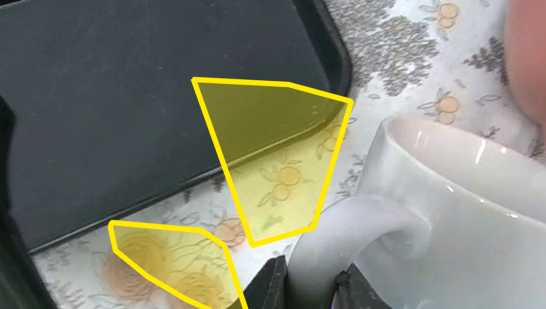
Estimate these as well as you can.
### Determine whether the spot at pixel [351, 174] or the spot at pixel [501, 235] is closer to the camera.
spot at pixel [501, 235]

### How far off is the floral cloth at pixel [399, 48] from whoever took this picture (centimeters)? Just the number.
29.7

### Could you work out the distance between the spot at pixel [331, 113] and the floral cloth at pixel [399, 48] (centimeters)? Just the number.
6.1

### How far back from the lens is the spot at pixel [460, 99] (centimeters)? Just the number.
27.5

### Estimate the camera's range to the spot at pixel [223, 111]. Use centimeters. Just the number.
31.0

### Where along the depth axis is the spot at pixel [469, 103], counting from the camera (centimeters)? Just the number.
27.3

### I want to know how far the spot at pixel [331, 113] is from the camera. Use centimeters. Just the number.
27.5

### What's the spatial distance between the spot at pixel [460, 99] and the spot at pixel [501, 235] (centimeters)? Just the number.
15.7

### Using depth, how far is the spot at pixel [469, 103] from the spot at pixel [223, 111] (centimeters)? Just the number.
13.9

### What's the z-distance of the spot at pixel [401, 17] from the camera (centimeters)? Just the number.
30.5

